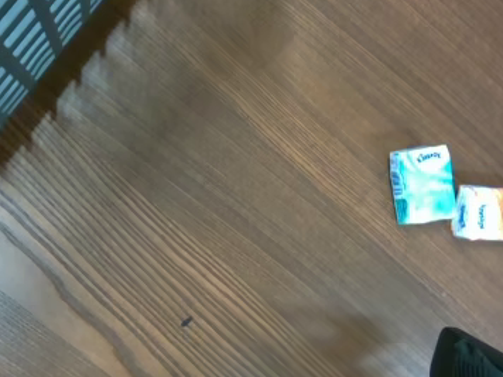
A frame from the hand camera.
Question: Measured only along the gripper's pointing direction, how far away from the fingertips is the teal pack?
Answer: 13.0 inches

Question: Which way must you shift to be aligned with the teal pack: left or right?
Answer: right

